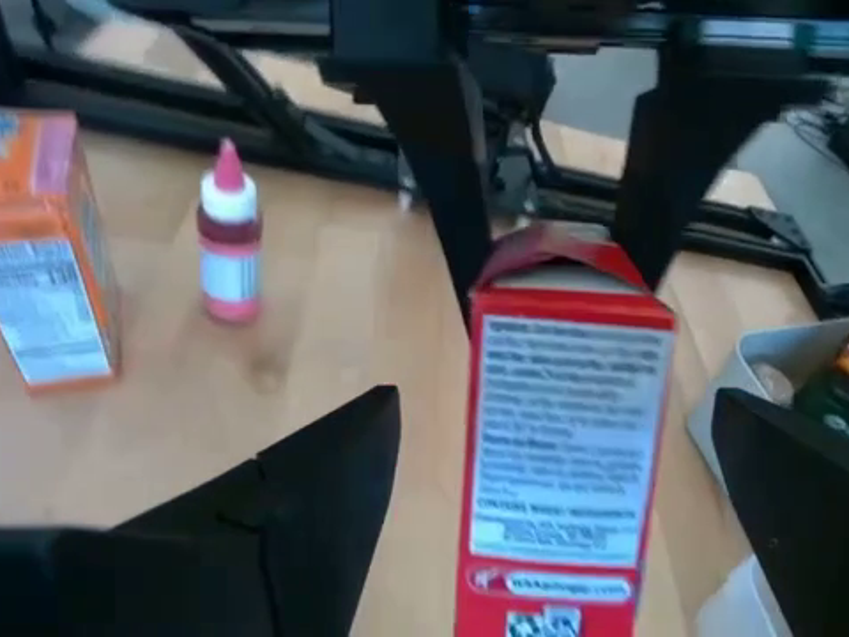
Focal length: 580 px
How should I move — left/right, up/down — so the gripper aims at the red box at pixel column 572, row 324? Right 0.2 cm and up 1.4 cm
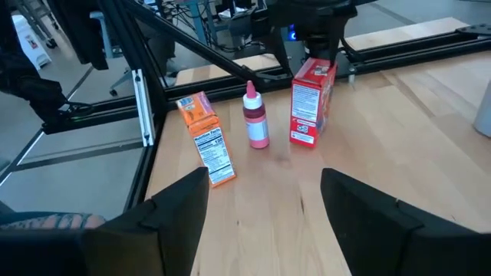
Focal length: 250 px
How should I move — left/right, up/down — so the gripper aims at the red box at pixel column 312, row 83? Right 7.8 cm and up 0.7 cm
